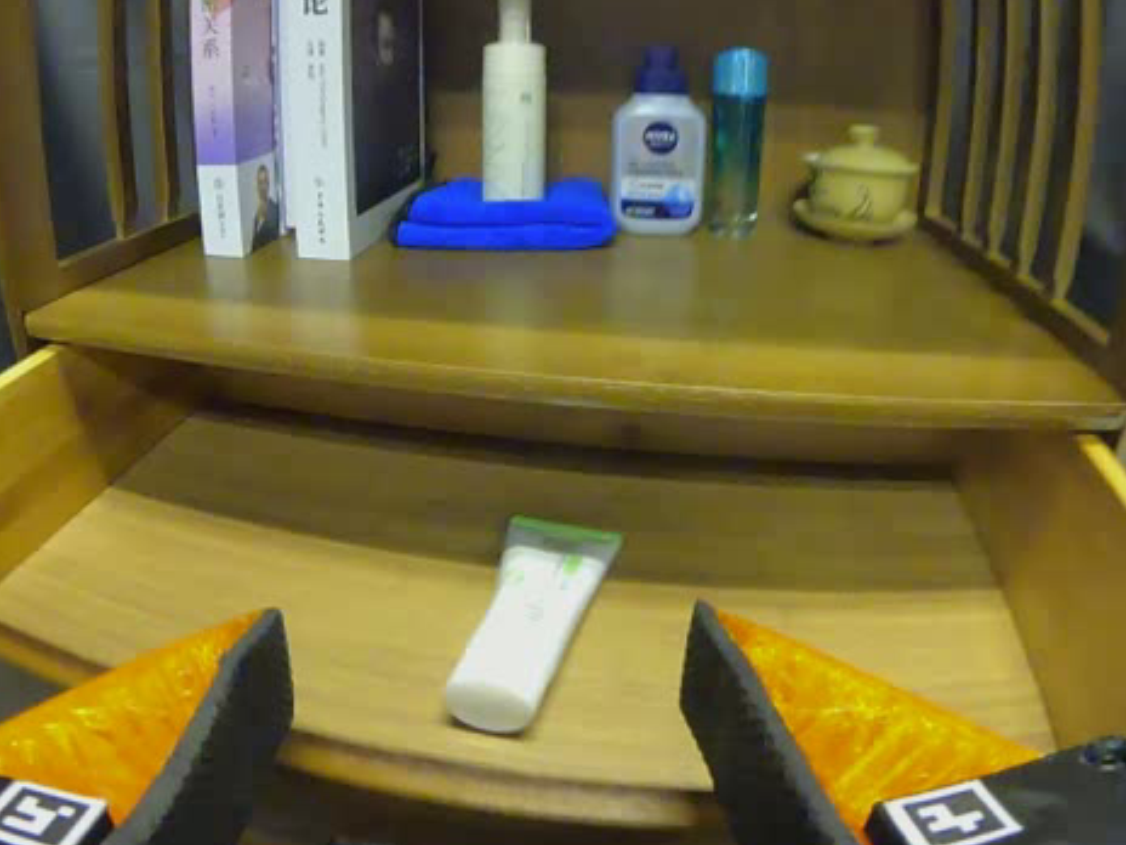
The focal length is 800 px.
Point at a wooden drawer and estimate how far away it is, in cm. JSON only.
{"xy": [103, 506], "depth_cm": 37.4}
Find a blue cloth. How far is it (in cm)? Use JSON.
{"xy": [457, 222], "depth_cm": 48.3}
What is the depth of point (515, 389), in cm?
31.6
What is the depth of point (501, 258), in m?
0.467
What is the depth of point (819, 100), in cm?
56.9
